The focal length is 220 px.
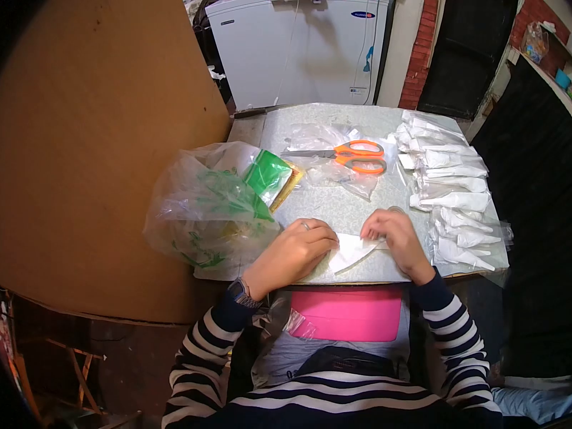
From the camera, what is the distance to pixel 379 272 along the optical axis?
31.7 centimetres

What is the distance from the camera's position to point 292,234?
301mm

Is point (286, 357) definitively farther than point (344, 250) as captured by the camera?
Yes

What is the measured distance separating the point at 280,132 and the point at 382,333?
0.505 m

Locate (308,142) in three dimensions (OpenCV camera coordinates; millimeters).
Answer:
(44, -143, 421)

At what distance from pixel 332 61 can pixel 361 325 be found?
1213 mm

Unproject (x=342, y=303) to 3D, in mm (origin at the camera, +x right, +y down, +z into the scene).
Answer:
(113, 183, 414)

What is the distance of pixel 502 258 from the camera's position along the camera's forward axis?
0.271 meters

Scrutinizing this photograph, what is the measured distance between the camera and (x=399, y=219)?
0.274 metres

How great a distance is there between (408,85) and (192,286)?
1157 mm

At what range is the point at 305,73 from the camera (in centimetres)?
109.4

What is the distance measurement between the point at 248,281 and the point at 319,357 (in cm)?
24.9

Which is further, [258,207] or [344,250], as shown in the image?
[344,250]

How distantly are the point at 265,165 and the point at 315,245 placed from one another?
193 millimetres

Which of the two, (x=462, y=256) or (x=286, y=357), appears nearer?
(x=462, y=256)

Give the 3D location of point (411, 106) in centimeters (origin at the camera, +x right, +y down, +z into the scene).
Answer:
(64.7, -57.4, 91.1)

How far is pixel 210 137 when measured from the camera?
1.435 feet

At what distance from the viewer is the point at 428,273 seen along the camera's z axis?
25.6cm

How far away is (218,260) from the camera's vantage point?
0.336 m

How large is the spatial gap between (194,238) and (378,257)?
0.286 metres

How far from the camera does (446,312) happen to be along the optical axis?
0.238 meters
